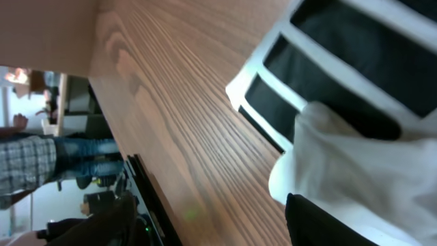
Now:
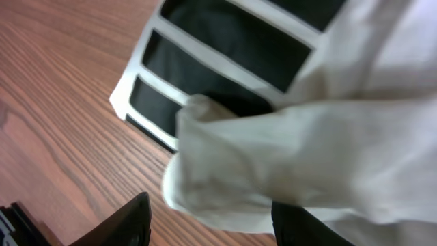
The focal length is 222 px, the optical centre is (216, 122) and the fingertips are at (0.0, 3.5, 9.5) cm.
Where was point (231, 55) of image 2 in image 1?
[362, 70]
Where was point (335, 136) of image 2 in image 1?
out of view
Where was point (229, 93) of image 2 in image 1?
[351, 107]
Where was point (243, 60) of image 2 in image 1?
[376, 77]
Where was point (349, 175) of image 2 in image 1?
out of view
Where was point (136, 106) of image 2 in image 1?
[251, 101]
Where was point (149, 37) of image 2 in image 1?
[275, 41]
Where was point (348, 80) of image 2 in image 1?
out of view
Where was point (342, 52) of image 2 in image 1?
out of view
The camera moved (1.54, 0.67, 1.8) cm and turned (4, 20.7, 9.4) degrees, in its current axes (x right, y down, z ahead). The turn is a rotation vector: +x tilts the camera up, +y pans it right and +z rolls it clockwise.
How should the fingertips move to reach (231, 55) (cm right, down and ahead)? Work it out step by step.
Match in image 1: (362, 70)
Lens distortion: small
With the camera's turn undone = (362, 70) rotated by (-4, -20.7, -9.4) degrees = (258, 79)
Disparity in x = 258 - 231 = 27 px
Pixels from centre = 258 - 216 = 42 px
Depth = (focal length × move right - pixels from centre × move ahead) / disparity = (222 × 1.54 - 42 × 1.8) / 27 = (341.88 - 75.6) / 27 = 266.28 / 27 = 9.9 cm
Right of the camera = (x - centre x) × depth / focal length = (231 - 216) × 9.9 / 222 = 0.7 cm
Down from the camera = (y - centre y) × depth / focal length = (55 - 122) × 9.9 / 222 = -3.0 cm
Offset = (right, down, depth) - fingertips = (0.7, -3.0, 9.9) - (0.0, 3.5, 9.5) = (0.7, -6.5, 0.4) cm
Would closing now pinch that exact spot? no
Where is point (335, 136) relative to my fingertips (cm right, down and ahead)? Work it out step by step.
Match in image 1: out of view, so can't triangulate
Depth ≈ 7.8 cm
Right of the camera = (x - centre x) × depth / focal length = (335 - 216) × 7.8 / 222 = 4.2 cm
Down from the camera = (y - centre y) × depth / focal length = (136 - 122) × 7.8 / 222 = 0.5 cm
Offset = (right, down, depth) - fingertips = (4.2, 0.5, 7.8) - (0.0, 3.5, 9.5) = (4.2, -3.0, -1.7) cm
Would closing now pinch that exact spot? no
